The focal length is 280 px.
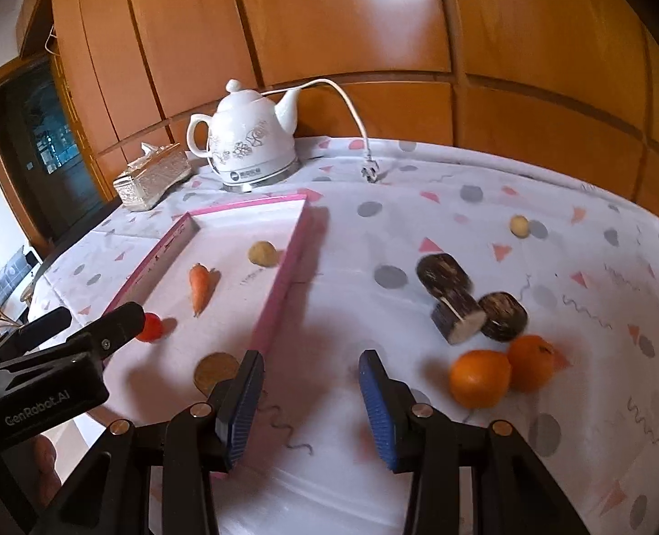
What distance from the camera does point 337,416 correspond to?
6.22 inches

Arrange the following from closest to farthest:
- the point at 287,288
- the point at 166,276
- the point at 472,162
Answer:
the point at 287,288, the point at 166,276, the point at 472,162

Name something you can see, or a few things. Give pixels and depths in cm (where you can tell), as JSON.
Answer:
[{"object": "small yellow ball", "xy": [519, 226], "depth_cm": 26.7}, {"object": "white kettle", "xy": [248, 139], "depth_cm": 40.0}, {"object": "pink-rimmed tray", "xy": [287, 264], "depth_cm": 24.5}, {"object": "red tomato", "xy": [150, 327]}, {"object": "small yellow-brown potato", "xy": [262, 253], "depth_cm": 27.1}, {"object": "silver tissue box", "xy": [150, 182], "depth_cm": 50.8}]

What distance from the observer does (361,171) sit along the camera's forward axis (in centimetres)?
40.0

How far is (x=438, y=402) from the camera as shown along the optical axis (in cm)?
15.5

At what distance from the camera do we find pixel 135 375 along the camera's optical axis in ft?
0.630

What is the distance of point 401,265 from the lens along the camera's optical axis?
0.256 metres

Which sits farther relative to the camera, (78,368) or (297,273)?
(297,273)

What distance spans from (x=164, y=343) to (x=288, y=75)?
509 millimetres

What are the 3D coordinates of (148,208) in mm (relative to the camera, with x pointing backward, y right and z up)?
(-519, -400, 137)

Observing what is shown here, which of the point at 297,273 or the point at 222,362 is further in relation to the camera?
the point at 297,273

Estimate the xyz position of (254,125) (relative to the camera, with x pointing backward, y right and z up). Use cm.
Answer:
(-39.4, -11.6, 22.8)

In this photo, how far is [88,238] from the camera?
0.499 metres

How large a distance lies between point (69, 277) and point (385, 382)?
1.955 ft

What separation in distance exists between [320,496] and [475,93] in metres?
0.528

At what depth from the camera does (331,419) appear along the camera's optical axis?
156 mm

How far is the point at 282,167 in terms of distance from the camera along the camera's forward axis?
46.1 cm

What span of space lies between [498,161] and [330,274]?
362 mm
